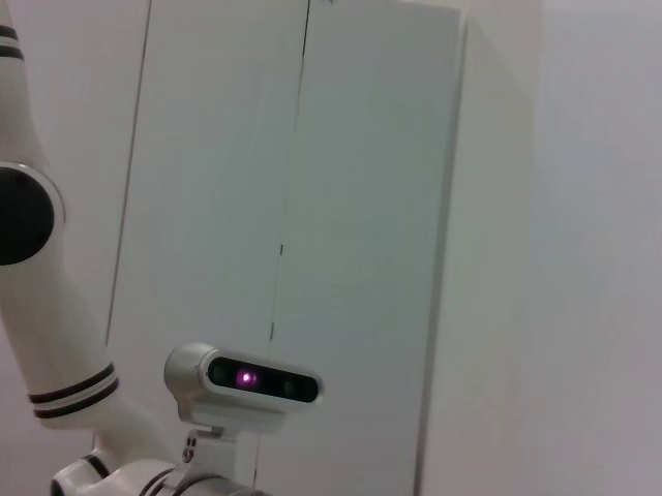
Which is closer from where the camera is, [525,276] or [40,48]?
[525,276]

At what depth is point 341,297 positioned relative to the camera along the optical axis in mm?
1214

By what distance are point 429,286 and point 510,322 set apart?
1.016ft

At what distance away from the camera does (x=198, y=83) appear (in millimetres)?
1237

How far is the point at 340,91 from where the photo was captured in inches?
49.88

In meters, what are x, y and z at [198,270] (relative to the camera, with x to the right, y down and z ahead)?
(-0.266, 0.038, 1.190)

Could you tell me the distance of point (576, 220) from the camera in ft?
2.630

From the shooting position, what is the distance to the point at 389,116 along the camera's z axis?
1.270 meters

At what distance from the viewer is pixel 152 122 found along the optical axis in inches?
47.91

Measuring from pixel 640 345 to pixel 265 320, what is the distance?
69.8 cm

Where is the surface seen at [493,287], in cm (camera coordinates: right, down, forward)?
(24.7, 6.0, 99.4)

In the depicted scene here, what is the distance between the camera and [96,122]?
3.952 feet

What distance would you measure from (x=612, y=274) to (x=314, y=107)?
71.9cm

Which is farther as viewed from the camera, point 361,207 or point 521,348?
point 361,207

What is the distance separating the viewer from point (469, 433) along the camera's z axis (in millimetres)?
1017

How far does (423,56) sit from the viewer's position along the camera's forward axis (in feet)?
4.224

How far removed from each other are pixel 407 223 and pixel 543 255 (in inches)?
16.15

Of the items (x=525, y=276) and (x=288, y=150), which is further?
(x=288, y=150)

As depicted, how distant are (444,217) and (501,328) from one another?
335 millimetres

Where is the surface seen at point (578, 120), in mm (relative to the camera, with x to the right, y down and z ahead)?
(313, -169, 823)

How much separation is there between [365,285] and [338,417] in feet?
0.838
